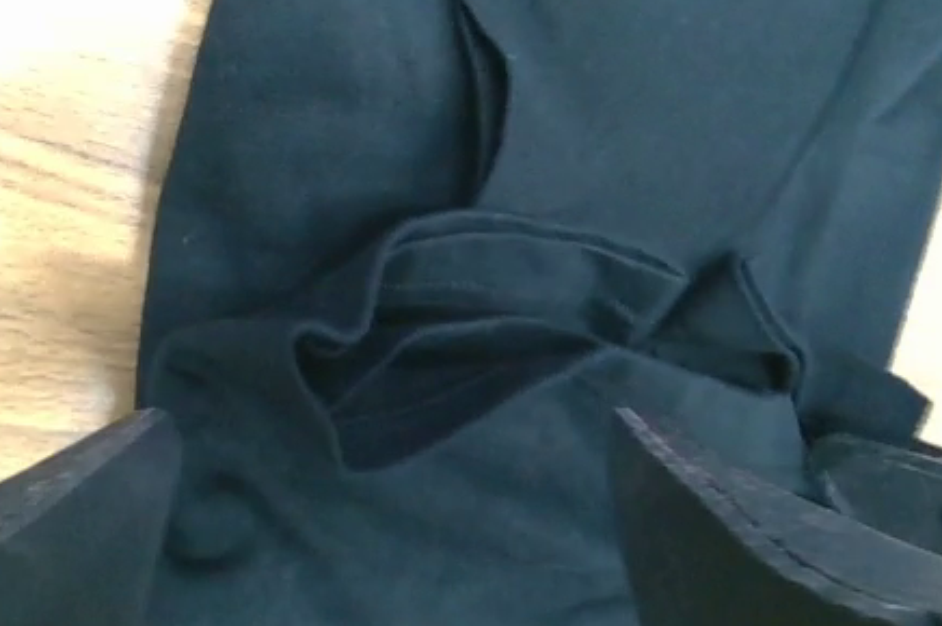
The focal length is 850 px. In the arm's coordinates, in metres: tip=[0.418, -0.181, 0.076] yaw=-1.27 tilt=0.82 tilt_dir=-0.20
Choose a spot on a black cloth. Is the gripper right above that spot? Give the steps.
Black cloth: at (573, 113)
Where the gripper would land: (310, 378)
Offset right in the image ~ 0.069 m
Offset up in the image ~ 0.058 m
Image right, in the arm's axes = (cos(yaw), sin(yaw)) = (cos(-1.27), sin(-1.27)) = (0.296, -0.955)
Image up, in the arm's axes = (-sin(yaw), cos(yaw)) = (0.955, 0.296)
Move = offset right * image right + offset up * image up = 0.069 * (0.296, -0.955) + 0.058 * (0.955, 0.296) = (0.076, -0.049) m
Goal = tip + move = (0.418, -0.181) + (0.076, -0.049) = (0.494, -0.230) m
Distance to move = sqrt(0.076**2 + (-0.049)**2) = 0.090 m
Lined up (within 0.02 m)? 0.090 >= 0.02, so no
